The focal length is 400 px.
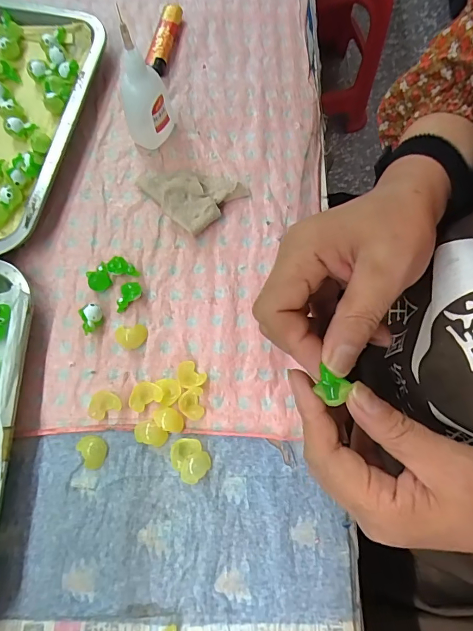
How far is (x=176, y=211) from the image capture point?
33.3 cm

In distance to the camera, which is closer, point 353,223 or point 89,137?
point 353,223

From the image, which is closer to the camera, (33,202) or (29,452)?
(29,452)

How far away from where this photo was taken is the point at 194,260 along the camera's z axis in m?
0.34

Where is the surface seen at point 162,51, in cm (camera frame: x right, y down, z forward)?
(-6.9, -24.5, 37.3)

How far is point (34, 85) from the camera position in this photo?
14.56 inches

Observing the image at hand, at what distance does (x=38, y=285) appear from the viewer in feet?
1.08

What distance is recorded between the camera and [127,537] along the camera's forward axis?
10.76 inches

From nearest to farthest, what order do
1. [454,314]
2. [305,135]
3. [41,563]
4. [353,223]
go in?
1. [353,223]
2. [454,314]
3. [41,563]
4. [305,135]

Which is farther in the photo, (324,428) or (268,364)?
(268,364)

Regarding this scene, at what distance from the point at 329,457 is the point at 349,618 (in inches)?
4.90

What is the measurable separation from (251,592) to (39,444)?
7.01 inches

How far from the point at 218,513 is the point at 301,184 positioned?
27.1cm

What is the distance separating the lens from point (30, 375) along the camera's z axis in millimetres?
310

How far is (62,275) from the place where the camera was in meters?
0.33

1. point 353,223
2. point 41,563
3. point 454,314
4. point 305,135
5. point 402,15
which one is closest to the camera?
point 353,223

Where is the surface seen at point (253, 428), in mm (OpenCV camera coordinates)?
(12, 82, 296)

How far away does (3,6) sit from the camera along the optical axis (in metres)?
0.38

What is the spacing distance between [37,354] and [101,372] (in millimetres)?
53

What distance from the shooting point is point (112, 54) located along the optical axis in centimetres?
39.7

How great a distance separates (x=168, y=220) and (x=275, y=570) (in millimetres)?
271

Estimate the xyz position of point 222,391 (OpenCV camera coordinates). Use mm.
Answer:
(-11, 57, 304)

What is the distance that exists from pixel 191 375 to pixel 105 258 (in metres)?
0.12
